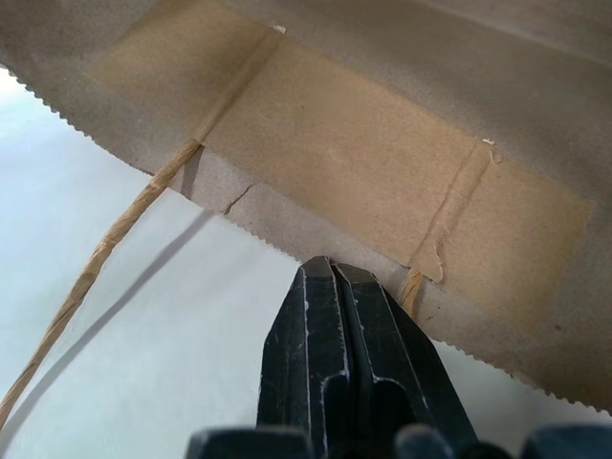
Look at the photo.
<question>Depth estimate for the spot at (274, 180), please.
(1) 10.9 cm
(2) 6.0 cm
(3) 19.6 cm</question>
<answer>1</answer>
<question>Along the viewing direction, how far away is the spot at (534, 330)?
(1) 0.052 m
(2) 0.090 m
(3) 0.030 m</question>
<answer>2</answer>
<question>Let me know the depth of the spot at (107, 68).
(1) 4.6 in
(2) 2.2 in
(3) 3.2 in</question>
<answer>1</answer>
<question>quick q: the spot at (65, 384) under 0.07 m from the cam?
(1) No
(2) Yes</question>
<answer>1</answer>
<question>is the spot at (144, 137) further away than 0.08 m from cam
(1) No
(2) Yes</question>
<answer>2</answer>
